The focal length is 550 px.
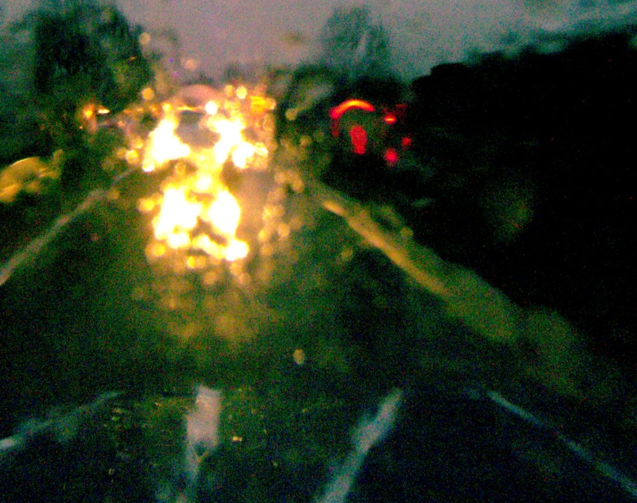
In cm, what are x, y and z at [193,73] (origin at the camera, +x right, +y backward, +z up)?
(-259, -1102, 365)

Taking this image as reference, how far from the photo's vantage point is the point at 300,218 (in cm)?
828

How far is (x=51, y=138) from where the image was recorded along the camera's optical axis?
13742 mm

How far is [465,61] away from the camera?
25.4 meters

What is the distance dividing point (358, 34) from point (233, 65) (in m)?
48.4

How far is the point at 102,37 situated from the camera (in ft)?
64.2

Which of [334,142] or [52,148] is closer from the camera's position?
[334,142]

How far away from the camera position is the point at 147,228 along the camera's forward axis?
7469mm

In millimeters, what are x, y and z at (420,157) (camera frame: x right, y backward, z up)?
(5196, -29961, 4833)

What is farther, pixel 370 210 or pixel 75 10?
pixel 75 10

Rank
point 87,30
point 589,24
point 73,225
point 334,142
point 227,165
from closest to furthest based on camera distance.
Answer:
point 73,225 < point 334,142 < point 227,165 < point 589,24 < point 87,30

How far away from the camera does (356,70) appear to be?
10.2 m

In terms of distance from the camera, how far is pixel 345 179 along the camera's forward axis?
1049 cm

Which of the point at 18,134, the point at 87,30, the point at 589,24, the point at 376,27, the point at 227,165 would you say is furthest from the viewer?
the point at 87,30

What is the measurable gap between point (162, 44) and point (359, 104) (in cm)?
2638

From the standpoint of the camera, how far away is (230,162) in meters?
12.4

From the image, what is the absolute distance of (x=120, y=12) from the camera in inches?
810

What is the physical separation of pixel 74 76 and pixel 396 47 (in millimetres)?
16464

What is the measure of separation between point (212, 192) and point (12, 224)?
4.58m

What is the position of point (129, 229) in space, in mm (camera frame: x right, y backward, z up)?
(-2604, -7515, 239)

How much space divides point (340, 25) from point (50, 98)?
27.0 ft

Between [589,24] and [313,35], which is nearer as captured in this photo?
[313,35]

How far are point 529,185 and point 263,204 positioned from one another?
13893 mm
